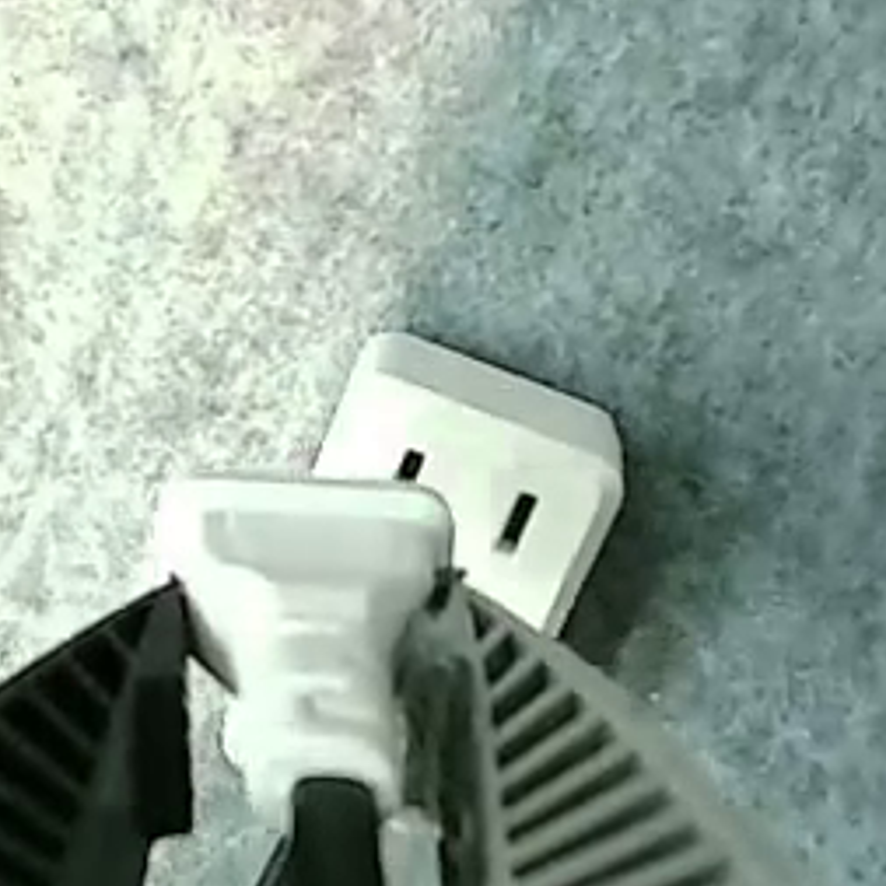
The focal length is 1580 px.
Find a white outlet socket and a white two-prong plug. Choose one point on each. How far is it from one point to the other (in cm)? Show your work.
White outlet socket: at (474, 485), depth ≈ 15.8 cm
White two-prong plug: at (306, 590), depth ≈ 12.7 cm
Offset in the image plane ≈ 1.8 cm
Depth offset = 15.8 − 12.7 = 3.1 cm
Total distance = √(offset in the image plane² + depth offset²) = √(1.8² + 3.1²) = 3.6 cm
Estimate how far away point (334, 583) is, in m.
0.13
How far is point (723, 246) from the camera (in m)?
0.17
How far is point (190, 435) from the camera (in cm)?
18.3
